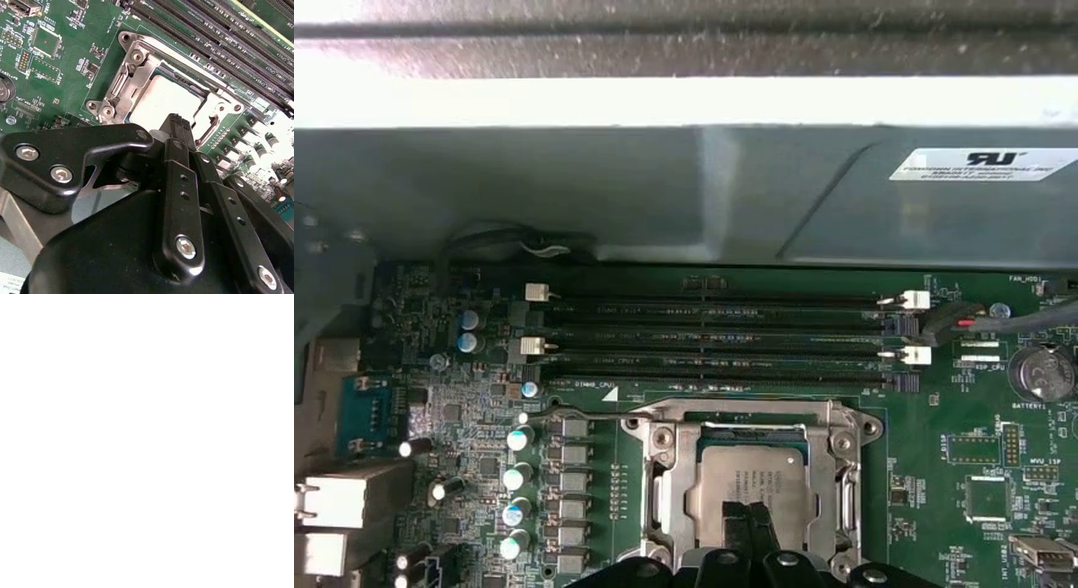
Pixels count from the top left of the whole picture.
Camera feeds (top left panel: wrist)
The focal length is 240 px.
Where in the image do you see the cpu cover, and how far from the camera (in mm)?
[117,82], 169 mm

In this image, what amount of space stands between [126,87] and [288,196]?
17.9 centimetres

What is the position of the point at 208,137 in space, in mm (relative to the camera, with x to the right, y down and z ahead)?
(47, -7, 186)

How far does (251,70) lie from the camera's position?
162 millimetres

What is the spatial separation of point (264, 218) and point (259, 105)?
0.341 ft

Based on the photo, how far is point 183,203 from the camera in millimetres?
80

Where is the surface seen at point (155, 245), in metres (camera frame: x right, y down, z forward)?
(0.002, 0.027, 0.066)

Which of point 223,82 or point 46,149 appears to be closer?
point 46,149

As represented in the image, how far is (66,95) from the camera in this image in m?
0.183

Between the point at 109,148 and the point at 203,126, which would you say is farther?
the point at 203,126

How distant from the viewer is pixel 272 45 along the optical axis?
0.152 meters

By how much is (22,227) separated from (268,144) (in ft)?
0.603

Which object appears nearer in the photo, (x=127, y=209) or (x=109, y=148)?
(x=127, y=209)

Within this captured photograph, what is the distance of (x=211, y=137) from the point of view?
0.641ft

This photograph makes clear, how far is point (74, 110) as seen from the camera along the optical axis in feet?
0.623

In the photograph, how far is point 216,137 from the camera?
0.638 ft

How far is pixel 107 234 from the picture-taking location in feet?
0.215
